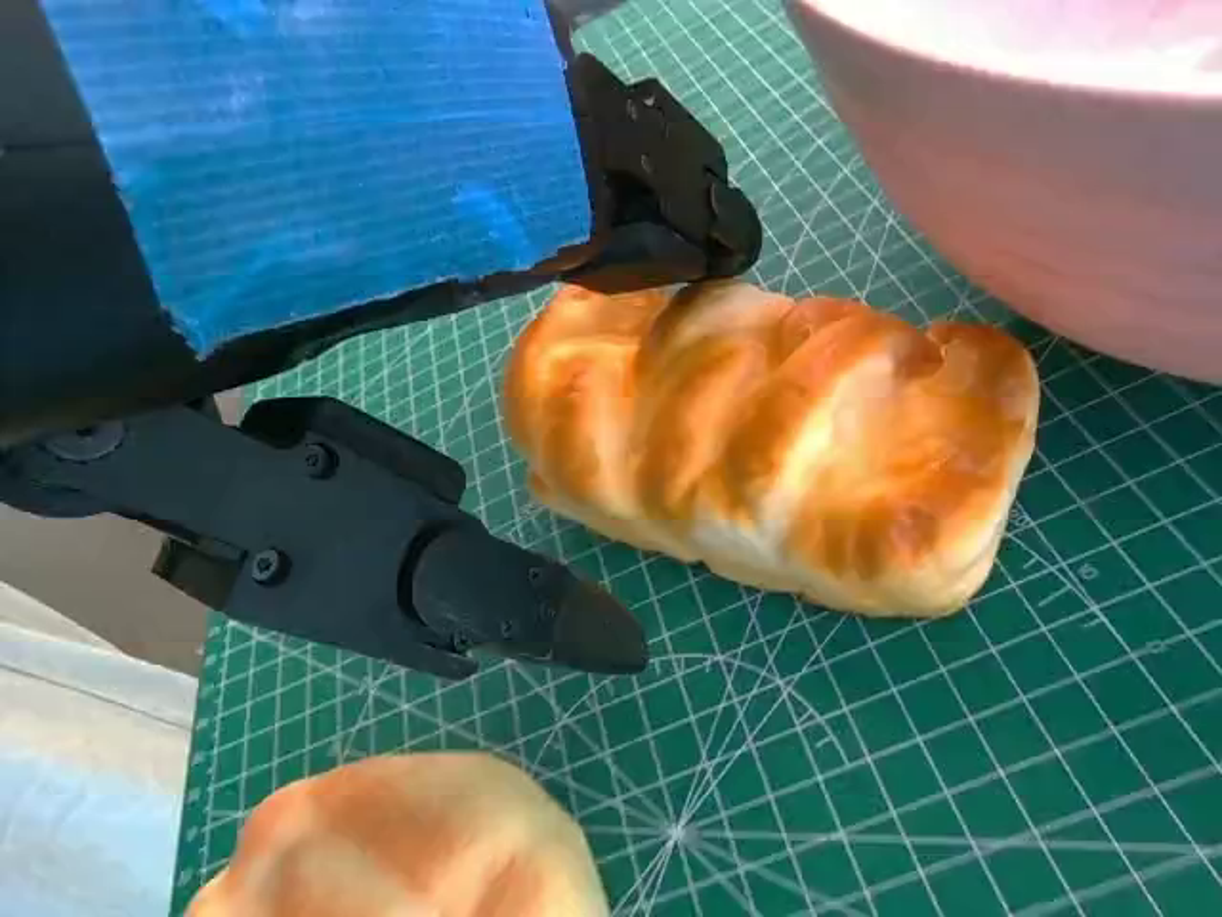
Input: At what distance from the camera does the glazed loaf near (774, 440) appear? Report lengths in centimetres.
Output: 13.8
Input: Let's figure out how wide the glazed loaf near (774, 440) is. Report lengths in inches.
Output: 2.4
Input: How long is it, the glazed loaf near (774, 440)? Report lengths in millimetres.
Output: 106
